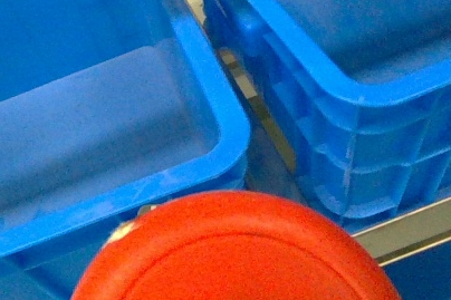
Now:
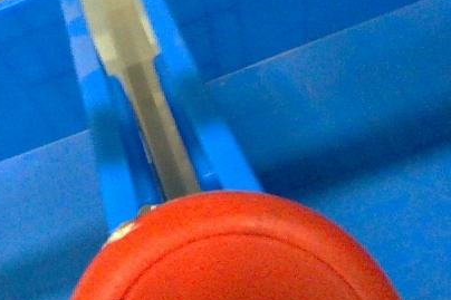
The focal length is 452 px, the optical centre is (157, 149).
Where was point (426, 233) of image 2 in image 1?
hidden
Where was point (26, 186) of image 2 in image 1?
[79, 97]
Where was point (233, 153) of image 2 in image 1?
[270, 3]
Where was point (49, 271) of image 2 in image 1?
[105, 156]
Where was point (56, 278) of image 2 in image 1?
[111, 160]
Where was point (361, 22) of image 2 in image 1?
out of view
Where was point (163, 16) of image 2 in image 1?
out of view
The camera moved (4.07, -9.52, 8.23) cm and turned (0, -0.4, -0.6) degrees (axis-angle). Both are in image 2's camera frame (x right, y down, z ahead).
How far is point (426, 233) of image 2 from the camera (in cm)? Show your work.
Same point in image 1: hidden, so can't triangulate
Estimated depth ≈ 32.0 cm
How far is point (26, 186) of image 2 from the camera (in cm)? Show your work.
Same point in image 1: (79, 97)
Lens distortion: small
Without the rotation = (79, 97) rotated by (0, 0.4, 0.6) degrees = (83, 96)
Shift in y = 96 - 186 = -90 px
Pixels from centre = 96 - 149 = -53 px
Depth = (focal length × move down - pixels from centre × move ahead) / shift = (452 × (-9.52) - (-53) × 8.23) / (-90) = (-4303.04 - (-436.19)) / (-90) = -3866.85 / (-90) = 43.0 cm
